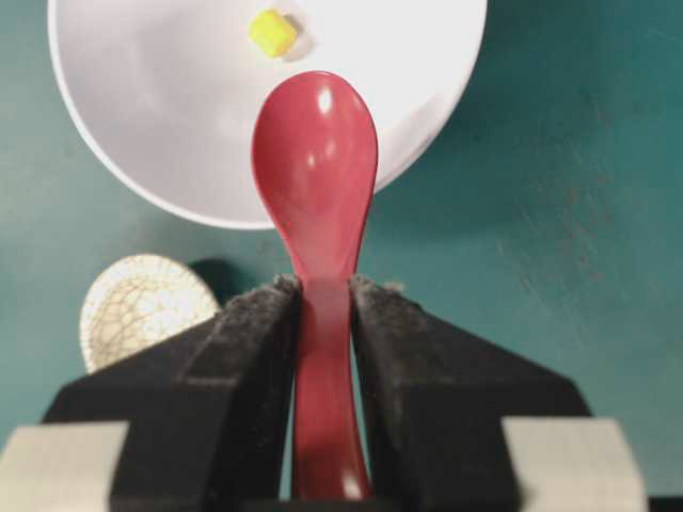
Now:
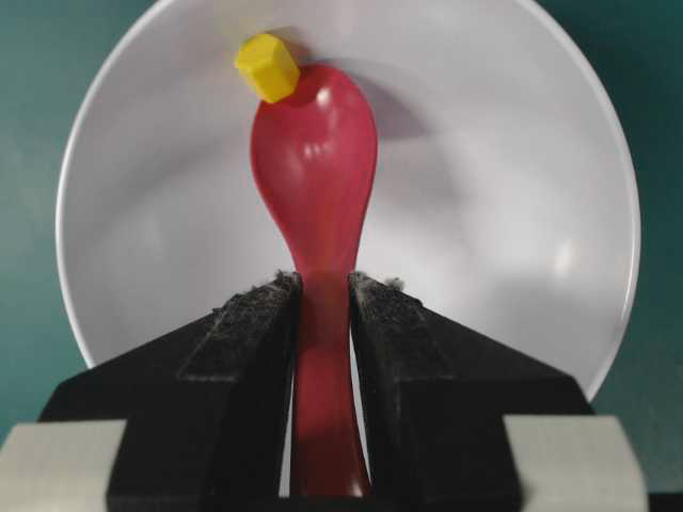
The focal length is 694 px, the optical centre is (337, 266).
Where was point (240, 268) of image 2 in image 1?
[201, 27]
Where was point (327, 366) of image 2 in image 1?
moved
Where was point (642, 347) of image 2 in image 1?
[537, 81]
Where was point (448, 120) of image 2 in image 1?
out of view
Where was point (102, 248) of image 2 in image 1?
out of view
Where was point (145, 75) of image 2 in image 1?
out of view
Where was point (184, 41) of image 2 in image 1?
out of view
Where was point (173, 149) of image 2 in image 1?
out of view
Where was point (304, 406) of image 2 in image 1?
moved
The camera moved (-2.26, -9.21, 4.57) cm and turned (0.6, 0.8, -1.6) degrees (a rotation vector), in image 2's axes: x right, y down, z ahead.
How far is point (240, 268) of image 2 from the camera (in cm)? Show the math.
Match in image 1: (201, 27)
Lens distortion: small
With the camera's turn undone = (201, 27) rotated by (-0.6, -0.8, 1.6) degrees = (198, 31)
Parallax in y = 31 - 268 = -237 px
Pixels from centre = 31 - 266 = -235 px
Depth = (focal length · move down - pixels from centre · move ahead) / parallax = (694 · (-9.21) - (-235) · 4.57) / (-237) = (-6391.74 - (-1073.95)) / (-237) = -5317.79 / (-237) = 22.4 cm
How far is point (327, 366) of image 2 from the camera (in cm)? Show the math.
Match in image 1: it moved, so can't triangulate
Depth by eye ≈ 15.2 cm
